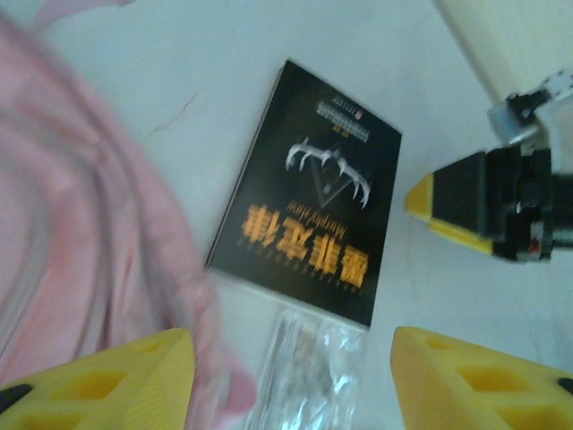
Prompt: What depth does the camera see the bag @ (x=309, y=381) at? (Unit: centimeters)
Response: around 27.1 centimeters

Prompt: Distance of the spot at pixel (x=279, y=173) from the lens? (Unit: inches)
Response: around 11.4 inches

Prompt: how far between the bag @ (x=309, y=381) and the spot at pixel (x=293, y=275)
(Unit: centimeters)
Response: around 8.3 centimeters

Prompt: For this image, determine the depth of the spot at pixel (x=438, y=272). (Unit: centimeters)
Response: around 36.6 centimeters

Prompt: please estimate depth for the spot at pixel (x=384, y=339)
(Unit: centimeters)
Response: around 31.4 centimeters

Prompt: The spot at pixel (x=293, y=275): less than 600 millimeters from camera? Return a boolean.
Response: true

